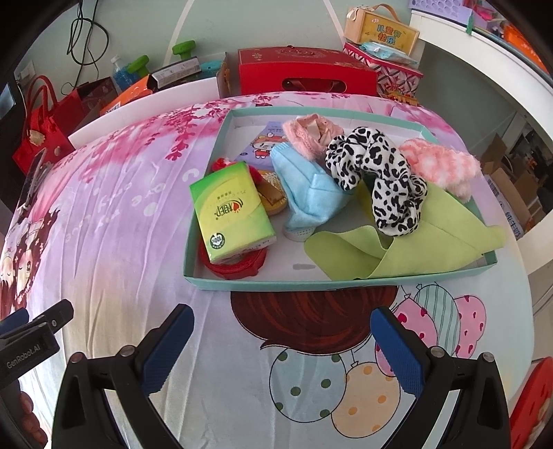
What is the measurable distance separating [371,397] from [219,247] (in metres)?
0.16

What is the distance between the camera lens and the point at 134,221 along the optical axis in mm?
192

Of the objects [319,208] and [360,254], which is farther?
[360,254]

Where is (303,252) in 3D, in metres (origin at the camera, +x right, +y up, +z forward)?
(0.019, -0.007, 0.175)

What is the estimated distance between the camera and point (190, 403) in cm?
11.8

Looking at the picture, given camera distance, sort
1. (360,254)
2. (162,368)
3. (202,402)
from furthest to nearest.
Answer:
1. (360,254)
2. (202,402)
3. (162,368)

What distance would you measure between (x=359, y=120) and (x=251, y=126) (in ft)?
0.51

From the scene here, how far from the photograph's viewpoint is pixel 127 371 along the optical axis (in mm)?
50

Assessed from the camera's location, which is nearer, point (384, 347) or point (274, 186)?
point (384, 347)

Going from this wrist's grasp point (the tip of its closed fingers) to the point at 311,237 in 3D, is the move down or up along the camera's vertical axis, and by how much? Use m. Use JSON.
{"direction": "up", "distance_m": 0.042}

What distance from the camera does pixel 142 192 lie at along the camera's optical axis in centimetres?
21.2

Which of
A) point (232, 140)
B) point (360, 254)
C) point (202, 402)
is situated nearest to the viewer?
point (202, 402)

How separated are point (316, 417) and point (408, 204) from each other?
16.1 cm

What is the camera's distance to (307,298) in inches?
6.26

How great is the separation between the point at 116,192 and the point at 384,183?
0.984 ft

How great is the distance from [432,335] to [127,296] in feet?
0.90

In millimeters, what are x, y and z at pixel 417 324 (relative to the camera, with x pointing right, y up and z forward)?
(116, -68, 142)

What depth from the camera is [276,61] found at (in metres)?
0.34

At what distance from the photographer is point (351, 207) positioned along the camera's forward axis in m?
0.20

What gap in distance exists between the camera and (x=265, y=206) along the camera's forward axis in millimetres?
178

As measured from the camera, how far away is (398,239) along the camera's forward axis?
0.410 ft

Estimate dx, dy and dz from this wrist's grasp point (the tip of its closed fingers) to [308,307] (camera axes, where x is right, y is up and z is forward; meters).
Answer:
(0.020, -0.012, 0.027)

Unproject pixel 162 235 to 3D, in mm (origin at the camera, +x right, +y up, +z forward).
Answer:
(-114, 8, 184)

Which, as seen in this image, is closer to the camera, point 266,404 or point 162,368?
point 162,368

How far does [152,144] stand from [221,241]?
9.79 inches

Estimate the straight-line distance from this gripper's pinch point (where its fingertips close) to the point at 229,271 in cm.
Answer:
4.7

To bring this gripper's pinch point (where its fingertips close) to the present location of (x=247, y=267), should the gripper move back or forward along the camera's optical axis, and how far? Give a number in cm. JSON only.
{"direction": "forward", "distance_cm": 2.5}
